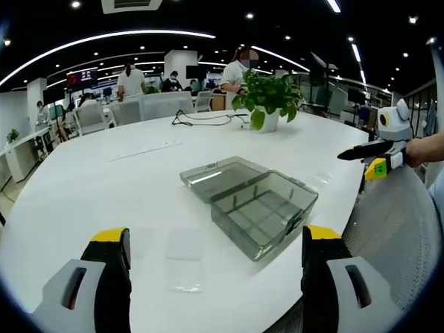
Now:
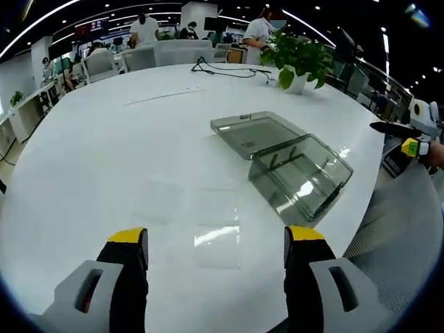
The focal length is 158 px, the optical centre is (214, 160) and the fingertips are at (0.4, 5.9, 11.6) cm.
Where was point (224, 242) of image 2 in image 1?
[188, 272]
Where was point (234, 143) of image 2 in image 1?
[198, 191]
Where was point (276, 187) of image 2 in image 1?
[231, 226]
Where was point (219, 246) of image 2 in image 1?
[184, 276]
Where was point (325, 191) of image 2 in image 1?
[291, 219]
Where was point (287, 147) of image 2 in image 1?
[247, 187]
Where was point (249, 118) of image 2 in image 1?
[216, 166]
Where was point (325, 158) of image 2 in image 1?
[290, 189]
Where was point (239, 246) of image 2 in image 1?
[201, 275]
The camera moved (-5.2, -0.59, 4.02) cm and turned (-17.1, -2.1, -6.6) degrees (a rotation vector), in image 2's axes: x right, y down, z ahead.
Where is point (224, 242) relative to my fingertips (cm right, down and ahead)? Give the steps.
In image 1: (188, 272)
Lens distortion: too large to triangulate
Depth ~ 16.0 cm
Right of the camera ~ 1.1 cm
Down from the camera ~ 9.2 cm
From the fingertips = (right, down, depth) - fingertips = (1.1, 9.2, 16.0) - (0.4, 5.9, 11.6) = (0.7, 3.3, 4.4) cm
Would closing now pinch that exact spot? no
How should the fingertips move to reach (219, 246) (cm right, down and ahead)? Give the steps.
In image 1: (184, 276)
Lens distortion: too large to triangulate
Depth ~ 15.6 cm
Right of the camera ~ 0.5 cm
Down from the camera ~ 9.6 cm
From the fingertips = (right, down, depth) - fingertips = (0.5, 9.6, 15.6) - (0.4, 5.9, 11.6) = (0.1, 3.7, 4.0) cm
Would closing now pinch that exact spot? no
